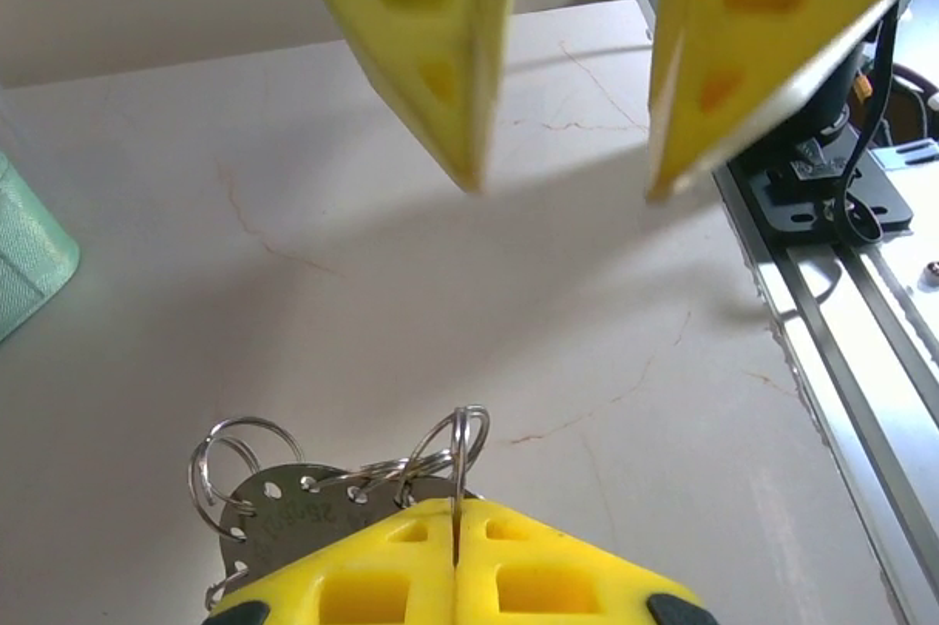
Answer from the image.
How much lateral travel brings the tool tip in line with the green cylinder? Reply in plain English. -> The sideways correction needed to align the end effector with the green cylinder is 25.1 centimeters left.
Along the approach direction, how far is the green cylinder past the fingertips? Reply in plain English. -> Along the gripper's pointing direction, the green cylinder lies ahead of the fingertips by 25.3 centimeters.
